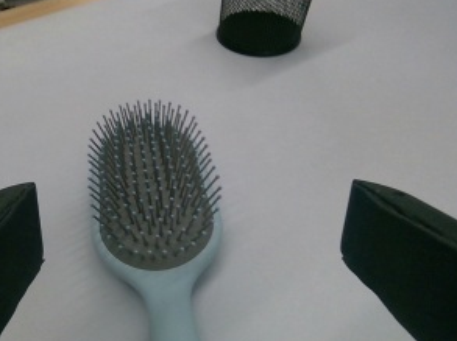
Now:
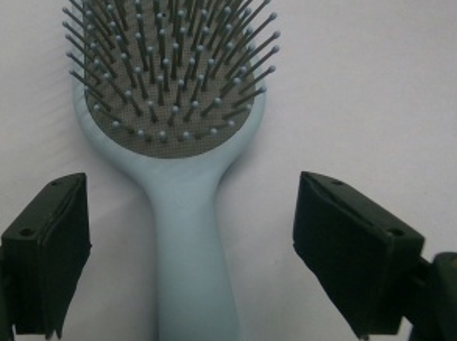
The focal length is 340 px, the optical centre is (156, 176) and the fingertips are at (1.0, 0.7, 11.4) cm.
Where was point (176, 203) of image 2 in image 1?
[163, 302]
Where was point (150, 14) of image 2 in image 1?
[142, 179]
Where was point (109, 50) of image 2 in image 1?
[116, 201]
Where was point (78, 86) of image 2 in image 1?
[96, 224]
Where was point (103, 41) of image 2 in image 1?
[113, 196]
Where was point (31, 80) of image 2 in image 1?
[63, 221]
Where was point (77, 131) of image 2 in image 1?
[93, 255]
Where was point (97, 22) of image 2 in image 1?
[109, 185]
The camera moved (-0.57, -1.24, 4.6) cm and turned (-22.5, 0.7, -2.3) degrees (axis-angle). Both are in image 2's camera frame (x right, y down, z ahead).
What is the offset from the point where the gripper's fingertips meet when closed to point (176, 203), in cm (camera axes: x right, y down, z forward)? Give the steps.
Match in image 1: (163, 302)
Lens distortion: small
Corrected for the turn = (163, 302) rotated by (22.5, -0.7, 2.3) degrees = (156, 163)
Shift in y = 163 - 203 = -40 px
Pixels from centre = 163 - 176 = -13 px
Depth = (focal length * move down - pixels from centre * move ahead) / shift = (340 * (-1.24) - (-13) * 4.6) / (-40) = (-421.6 - (-59.8)) / (-40) = -361.8 / (-40) = 9.0 cm
Right of the camera = (x - centre x) * depth / focal length = (176 - 156) * 9.0 / 340 = 0.5 cm
Down from the camera = (y - centre y) * depth / focal length = (203 - 176) * 9.0 / 340 = 0.7 cm
Offset = (right, down, depth) - fingertips = (0.5, 0.7, 9.0) - (1.0, 0.7, 11.4) = (-0.5, 0.0, -2.4) cm
Between the fingers? yes
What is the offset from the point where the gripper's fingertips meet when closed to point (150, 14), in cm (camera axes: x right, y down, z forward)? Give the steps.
Match in image 1: (142, 179)
Lens distortion: small, but there's too little parallax to triangulate reliably
Depth: about 10.2 cm
Right of the camera = (x - centre x) * depth / focal length = (150 - 156) * 10.2 / 340 = -0.2 cm
Down from the camera = (y - centre y) * depth / focal length = (14 - 176) * 10.2 / 340 = -4.9 cm
Offset = (right, down, depth) - fingertips = (-0.2, -4.9, 10.2) - (1.0, 0.7, 11.4) = (-1.2, -5.6, -1.2) cm
Between the fingers? no
